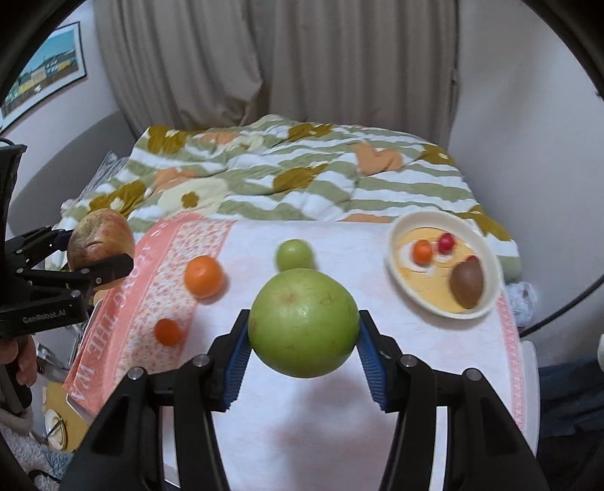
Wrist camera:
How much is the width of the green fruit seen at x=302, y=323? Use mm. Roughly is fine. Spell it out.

forty-nine millimetres

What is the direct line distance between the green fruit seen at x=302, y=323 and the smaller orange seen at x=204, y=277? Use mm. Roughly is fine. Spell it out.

two hundred twenty-nine millimetres

